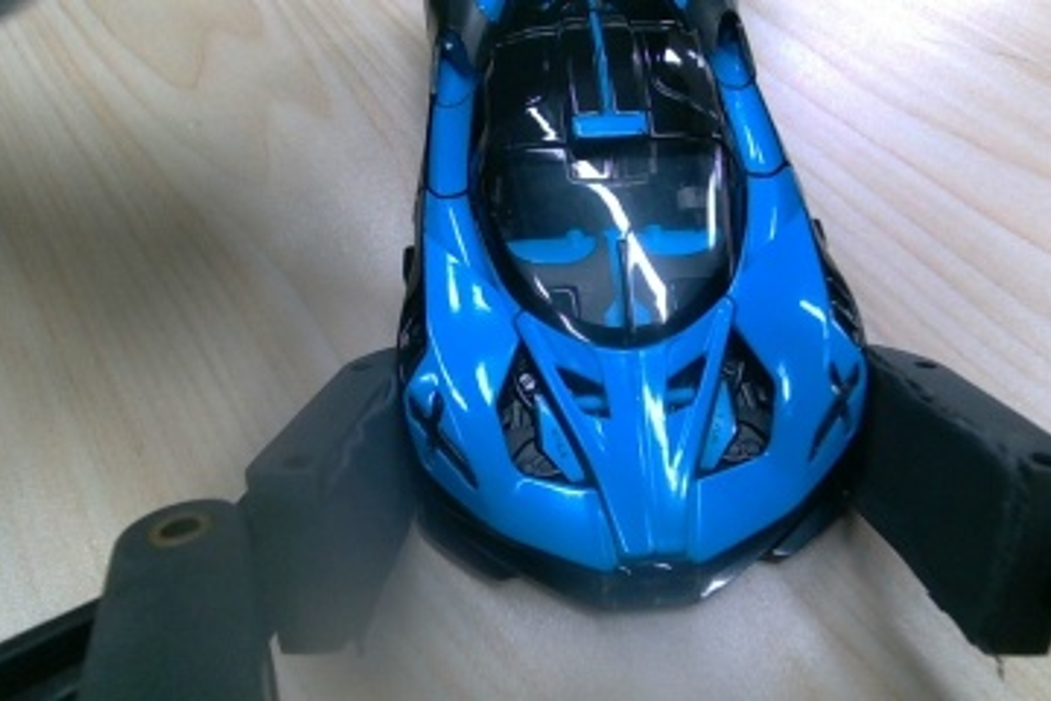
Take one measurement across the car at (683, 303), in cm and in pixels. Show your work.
Real size ≈ 5.9 cm
Edges: (404, 303), (853, 303)
Apparent size = 853 - 404 = 449 px
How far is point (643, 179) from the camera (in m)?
0.080
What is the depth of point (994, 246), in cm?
12.8
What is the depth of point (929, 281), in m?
0.124
